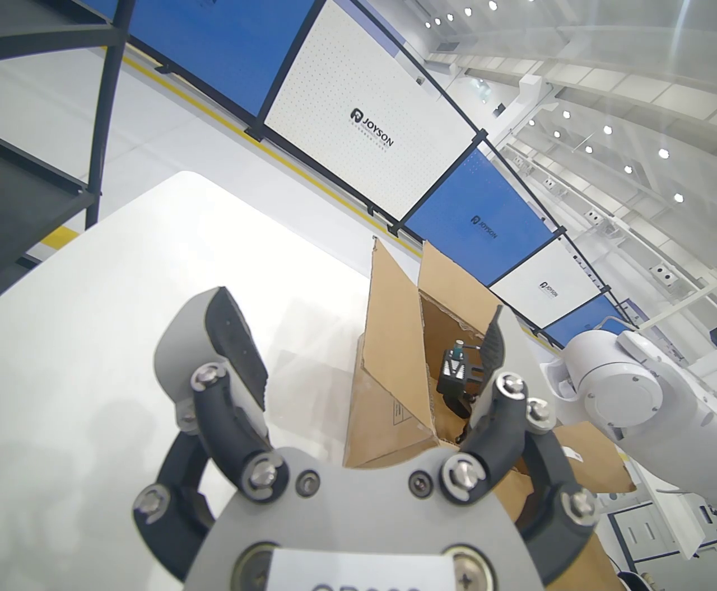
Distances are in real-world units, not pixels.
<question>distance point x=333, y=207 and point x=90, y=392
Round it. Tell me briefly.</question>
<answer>Point x=333, y=207 and point x=90, y=392 sit about 2.1m from each other.</answer>
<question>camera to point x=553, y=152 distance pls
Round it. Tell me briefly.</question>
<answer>In this image, the depth of point x=553, y=152 is roughly 5.8m.</answer>
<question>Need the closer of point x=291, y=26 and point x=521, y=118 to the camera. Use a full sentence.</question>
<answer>Between point x=291, y=26 and point x=521, y=118, the lens is nearest to point x=291, y=26.</answer>
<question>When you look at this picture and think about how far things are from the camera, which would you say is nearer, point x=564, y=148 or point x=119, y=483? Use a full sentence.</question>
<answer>Of the two, point x=564, y=148 and point x=119, y=483, the one nearest the camera is point x=119, y=483.</answer>
